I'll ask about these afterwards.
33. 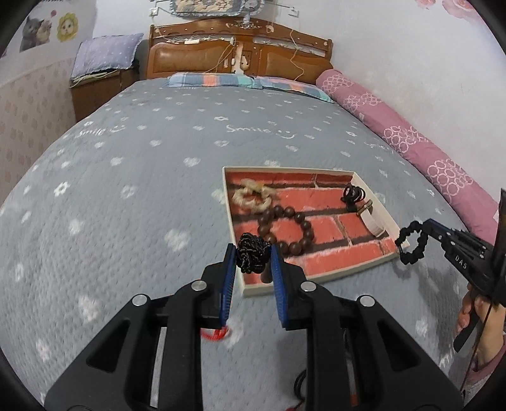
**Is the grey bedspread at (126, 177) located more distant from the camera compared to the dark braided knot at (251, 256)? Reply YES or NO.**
YES.

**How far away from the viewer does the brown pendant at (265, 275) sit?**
Approx. 136mm.

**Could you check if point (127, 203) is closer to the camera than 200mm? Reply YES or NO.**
NO.

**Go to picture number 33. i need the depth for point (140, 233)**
Approx. 267mm.

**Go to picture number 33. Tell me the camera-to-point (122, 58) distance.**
Approx. 1001mm.

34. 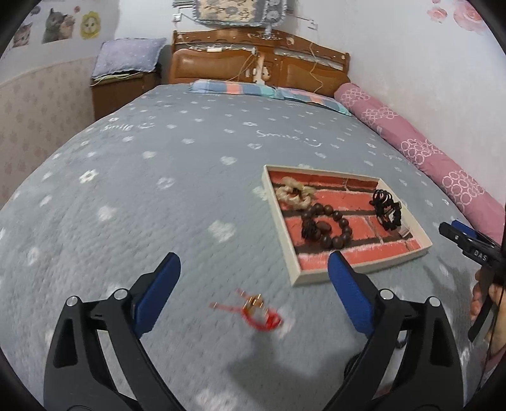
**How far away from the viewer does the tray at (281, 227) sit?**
Approx. 271mm.

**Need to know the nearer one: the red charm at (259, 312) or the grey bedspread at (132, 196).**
The red charm.

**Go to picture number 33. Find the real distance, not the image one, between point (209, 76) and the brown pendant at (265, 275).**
Approx. 1451mm.

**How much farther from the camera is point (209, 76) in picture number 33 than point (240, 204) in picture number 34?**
841mm.

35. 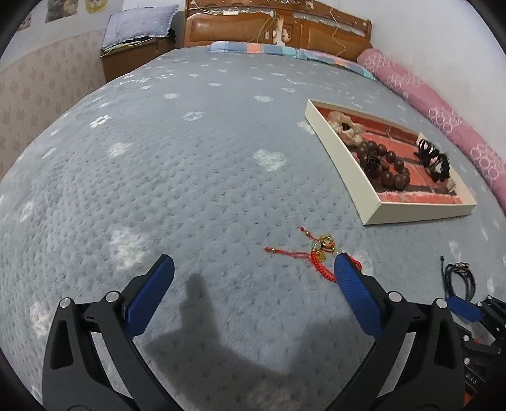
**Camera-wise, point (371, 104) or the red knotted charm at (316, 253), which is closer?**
The red knotted charm at (316, 253).

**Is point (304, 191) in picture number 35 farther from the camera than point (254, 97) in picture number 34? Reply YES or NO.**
NO.

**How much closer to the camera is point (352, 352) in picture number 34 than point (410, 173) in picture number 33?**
467mm.

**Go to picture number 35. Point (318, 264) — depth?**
Approx. 140mm.

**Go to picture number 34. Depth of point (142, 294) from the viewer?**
Approx. 68mm.

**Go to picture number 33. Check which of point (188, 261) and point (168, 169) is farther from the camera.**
Point (168, 169).

